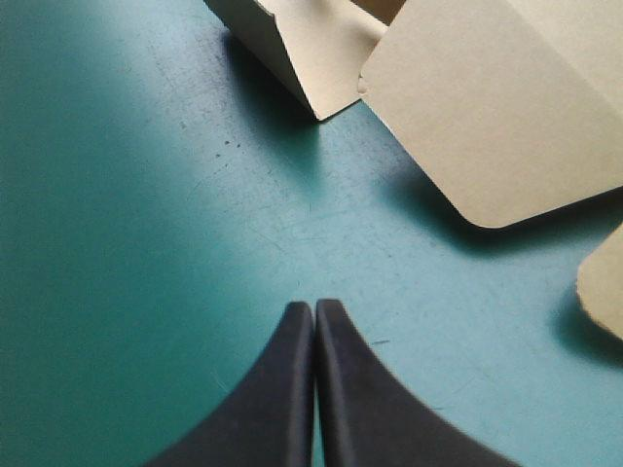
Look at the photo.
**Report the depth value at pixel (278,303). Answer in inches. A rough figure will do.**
11

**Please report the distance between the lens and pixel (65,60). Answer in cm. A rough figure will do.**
46

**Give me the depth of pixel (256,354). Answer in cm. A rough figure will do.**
26

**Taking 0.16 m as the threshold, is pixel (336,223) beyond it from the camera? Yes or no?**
Yes.

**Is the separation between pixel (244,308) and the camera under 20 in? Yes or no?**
Yes.

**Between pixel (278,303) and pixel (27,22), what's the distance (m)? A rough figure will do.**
0.44

